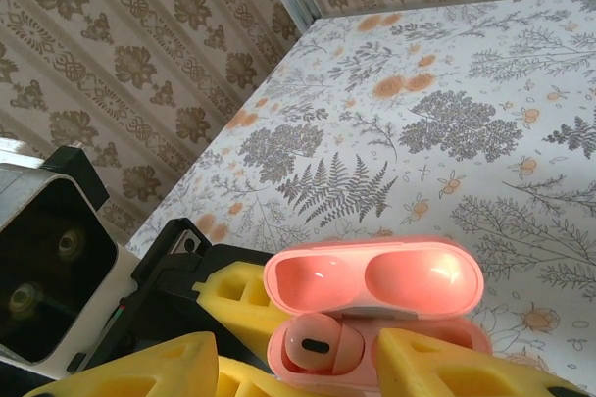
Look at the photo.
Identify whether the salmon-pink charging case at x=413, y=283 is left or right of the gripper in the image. Right
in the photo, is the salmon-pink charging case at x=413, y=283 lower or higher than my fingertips Higher
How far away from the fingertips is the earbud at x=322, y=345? Around 1.0 cm
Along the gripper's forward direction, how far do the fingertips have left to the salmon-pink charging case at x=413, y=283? Around 1.3 cm
